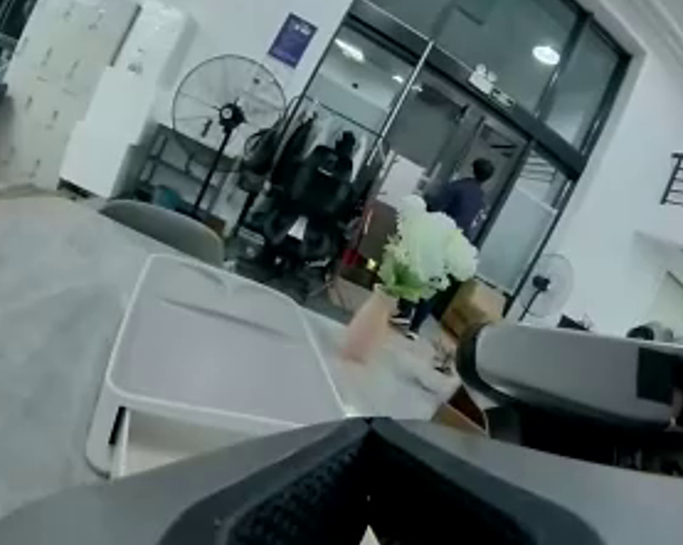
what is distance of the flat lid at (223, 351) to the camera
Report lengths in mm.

About 335 millimeters.

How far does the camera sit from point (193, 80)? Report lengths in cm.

About 300.7 centimeters.

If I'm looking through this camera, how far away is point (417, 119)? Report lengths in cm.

About 372.1 centimeters.

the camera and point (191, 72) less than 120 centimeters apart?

No.

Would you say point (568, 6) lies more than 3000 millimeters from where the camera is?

Yes.

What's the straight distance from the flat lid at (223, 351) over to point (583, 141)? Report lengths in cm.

About 538.7 centimeters.

